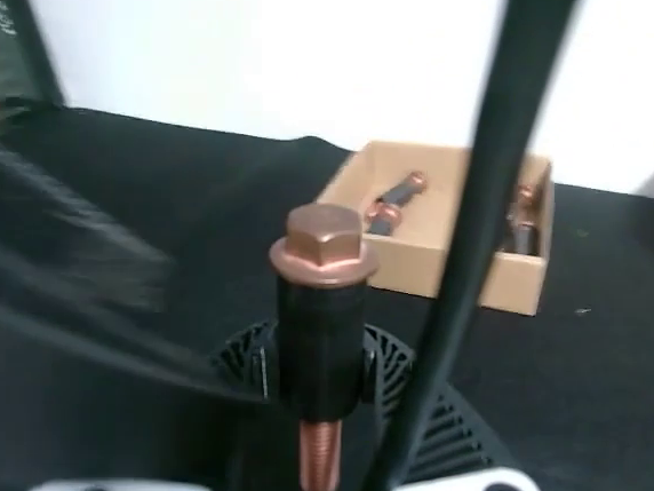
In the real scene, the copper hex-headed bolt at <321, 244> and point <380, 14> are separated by 39.8 cm, point to point.
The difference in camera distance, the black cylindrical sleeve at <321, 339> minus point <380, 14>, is -33.5 cm.
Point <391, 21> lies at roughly 44.2 cm from the camera.
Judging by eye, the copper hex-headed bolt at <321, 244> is 9.9 cm from the camera.
